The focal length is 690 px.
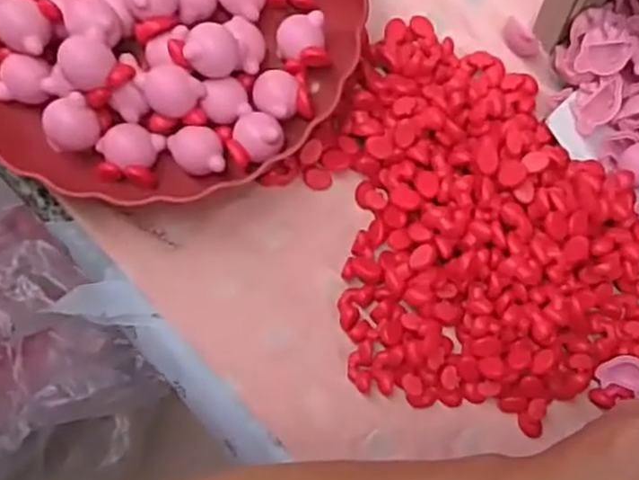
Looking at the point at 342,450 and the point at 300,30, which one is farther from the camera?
the point at 300,30

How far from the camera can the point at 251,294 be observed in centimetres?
43.1

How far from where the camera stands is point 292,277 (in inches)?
17.03

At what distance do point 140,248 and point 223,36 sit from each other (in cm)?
13.4

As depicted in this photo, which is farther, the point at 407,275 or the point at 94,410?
the point at 94,410

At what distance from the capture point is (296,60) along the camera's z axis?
1.476 ft

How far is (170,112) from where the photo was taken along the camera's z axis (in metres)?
0.433

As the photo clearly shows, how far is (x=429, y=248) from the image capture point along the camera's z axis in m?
0.403

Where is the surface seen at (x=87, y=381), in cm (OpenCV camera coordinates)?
(-27.5, 17.6, 88.7)

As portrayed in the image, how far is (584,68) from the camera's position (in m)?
0.412

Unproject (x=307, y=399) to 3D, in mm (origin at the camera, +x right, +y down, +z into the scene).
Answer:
(-6, 95, 409)

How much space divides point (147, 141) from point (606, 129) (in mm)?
280

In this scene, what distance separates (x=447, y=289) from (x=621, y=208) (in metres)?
0.116

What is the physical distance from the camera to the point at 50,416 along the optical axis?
2.920 ft

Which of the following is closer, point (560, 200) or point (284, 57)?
point (560, 200)

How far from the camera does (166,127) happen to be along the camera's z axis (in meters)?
0.442

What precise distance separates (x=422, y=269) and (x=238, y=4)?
0.200 m

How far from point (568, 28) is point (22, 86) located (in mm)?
327

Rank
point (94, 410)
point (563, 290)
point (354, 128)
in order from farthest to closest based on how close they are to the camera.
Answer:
point (94, 410) > point (354, 128) > point (563, 290)

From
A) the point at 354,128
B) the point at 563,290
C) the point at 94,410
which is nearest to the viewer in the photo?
the point at 563,290

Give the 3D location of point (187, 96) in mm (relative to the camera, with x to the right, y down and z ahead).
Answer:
(-72, -81, 431)

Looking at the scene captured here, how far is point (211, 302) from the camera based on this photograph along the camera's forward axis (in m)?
0.431

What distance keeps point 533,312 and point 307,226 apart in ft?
0.493
